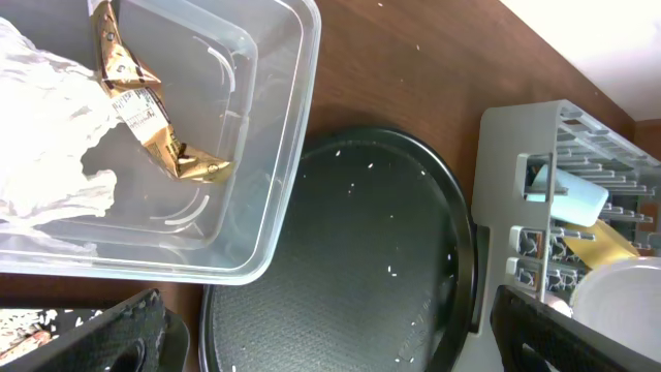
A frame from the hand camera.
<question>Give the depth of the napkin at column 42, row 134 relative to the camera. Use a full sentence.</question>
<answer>In this image, the depth of the napkin at column 42, row 134 is roughly 19.7 centimeters.</answer>
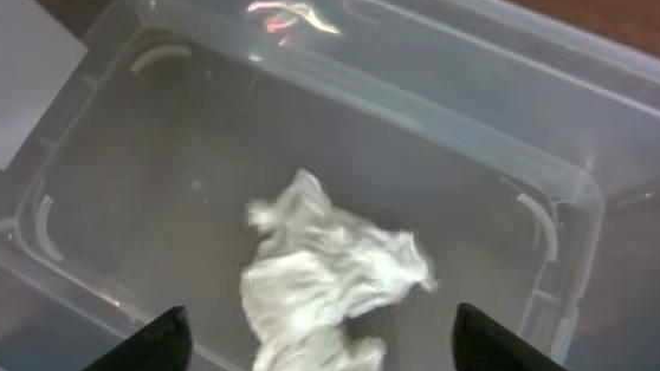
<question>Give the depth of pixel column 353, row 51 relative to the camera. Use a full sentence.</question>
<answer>In this image, the depth of pixel column 353, row 51 is roughly 20.2 centimeters.</answer>
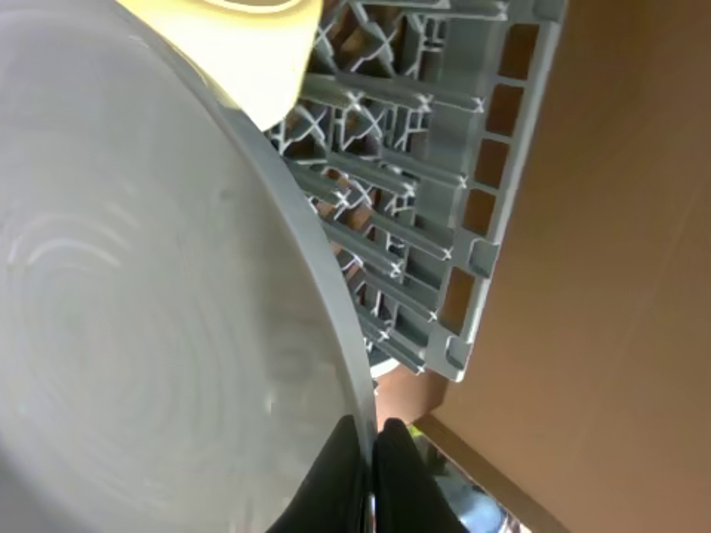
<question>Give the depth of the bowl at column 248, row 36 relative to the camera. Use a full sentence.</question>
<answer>In this image, the depth of the bowl at column 248, row 36 is roughly 16.0 centimeters.</answer>
